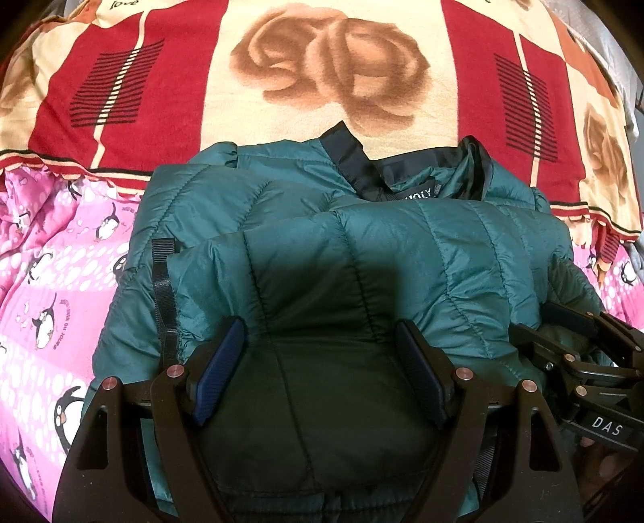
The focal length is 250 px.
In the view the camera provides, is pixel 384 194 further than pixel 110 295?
Yes

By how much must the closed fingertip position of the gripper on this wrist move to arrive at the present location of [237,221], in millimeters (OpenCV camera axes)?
(-46, -59, 4)

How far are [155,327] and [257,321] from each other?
52mm

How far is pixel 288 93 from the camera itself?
200mm

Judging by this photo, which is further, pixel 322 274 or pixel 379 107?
pixel 379 107

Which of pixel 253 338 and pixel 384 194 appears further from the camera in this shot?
pixel 384 194

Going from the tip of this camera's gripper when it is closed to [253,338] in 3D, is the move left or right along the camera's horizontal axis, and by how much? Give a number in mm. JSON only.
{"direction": "left", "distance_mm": 30}

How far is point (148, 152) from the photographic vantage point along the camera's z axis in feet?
0.658

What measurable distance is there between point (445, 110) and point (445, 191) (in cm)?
9.5

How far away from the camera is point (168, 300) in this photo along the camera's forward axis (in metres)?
0.100

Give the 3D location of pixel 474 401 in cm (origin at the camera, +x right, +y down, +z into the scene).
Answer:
(4.5, 4.0, 5.4)

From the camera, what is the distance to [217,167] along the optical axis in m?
0.167

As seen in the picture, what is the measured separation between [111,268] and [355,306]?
203 mm

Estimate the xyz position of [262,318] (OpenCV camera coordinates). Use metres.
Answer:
(-0.026, 0.025, 0.111)

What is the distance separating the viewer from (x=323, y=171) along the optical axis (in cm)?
20.0

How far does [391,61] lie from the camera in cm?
18.2

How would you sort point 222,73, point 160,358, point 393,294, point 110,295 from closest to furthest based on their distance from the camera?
point 160,358
point 393,294
point 110,295
point 222,73

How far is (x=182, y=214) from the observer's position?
0.431ft

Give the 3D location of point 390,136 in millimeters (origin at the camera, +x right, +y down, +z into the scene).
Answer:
(69, -124, 212)

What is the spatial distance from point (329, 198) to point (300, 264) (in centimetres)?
7.3

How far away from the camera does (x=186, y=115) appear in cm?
19.9

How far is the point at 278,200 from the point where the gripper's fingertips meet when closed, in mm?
81

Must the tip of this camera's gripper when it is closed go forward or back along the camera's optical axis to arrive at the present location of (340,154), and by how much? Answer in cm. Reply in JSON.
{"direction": "forward", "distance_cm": 7.1}

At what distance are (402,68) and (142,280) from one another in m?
0.287

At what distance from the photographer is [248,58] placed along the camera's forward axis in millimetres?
186

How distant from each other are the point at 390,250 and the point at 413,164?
140 mm

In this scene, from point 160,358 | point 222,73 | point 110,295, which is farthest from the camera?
point 222,73
